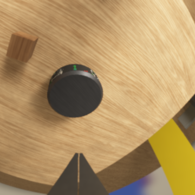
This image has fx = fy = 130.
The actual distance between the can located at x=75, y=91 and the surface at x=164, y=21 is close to 0.195 m.
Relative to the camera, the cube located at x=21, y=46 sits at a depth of 0.129 m.
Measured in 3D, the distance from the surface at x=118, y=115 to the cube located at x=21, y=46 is 0.225 m.
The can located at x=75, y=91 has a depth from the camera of 0.179 m.
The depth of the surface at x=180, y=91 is 0.284 m.
